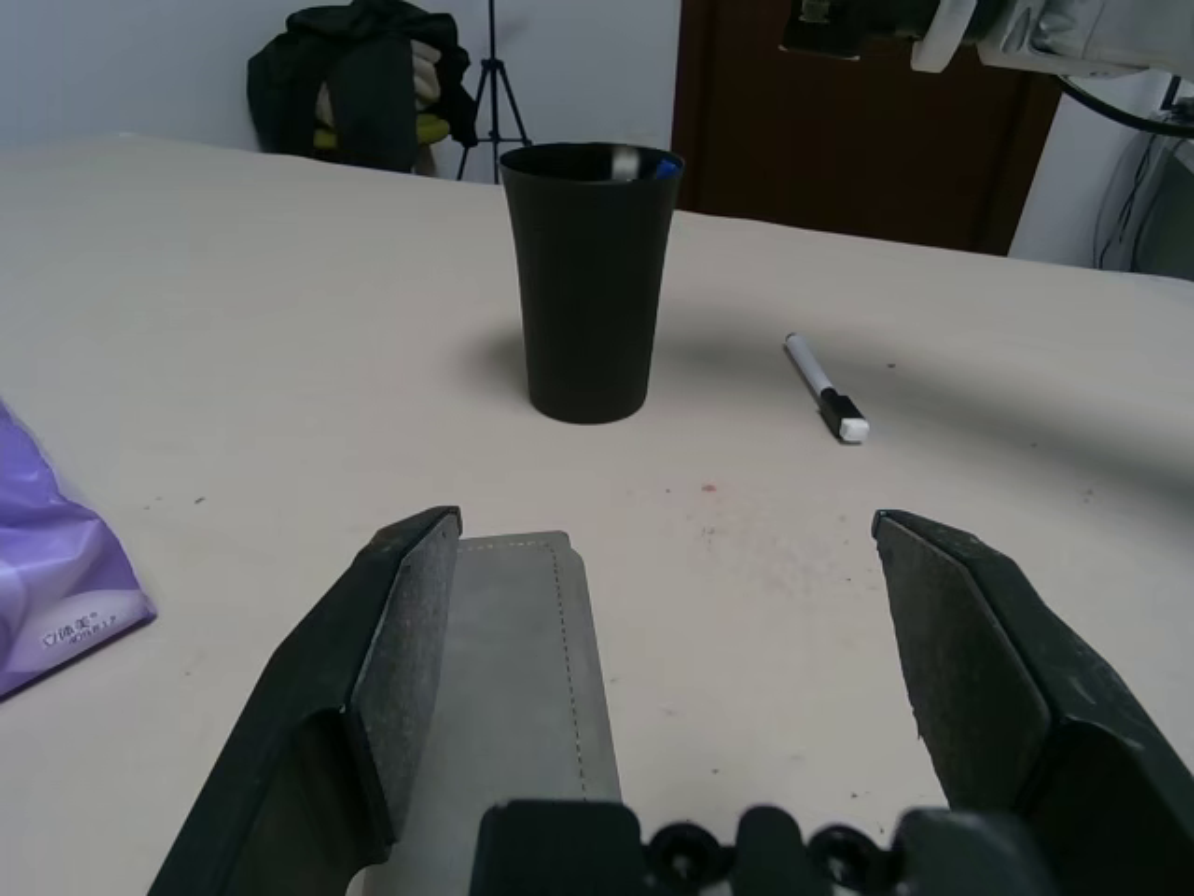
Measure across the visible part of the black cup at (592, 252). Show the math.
Physical span: about 13.3 cm
Edge pixels: (592, 144), (592, 422)
Apparent span = 422 - 144 = 278 px
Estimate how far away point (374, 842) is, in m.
0.082
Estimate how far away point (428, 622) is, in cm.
10.2
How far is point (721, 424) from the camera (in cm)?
35.5
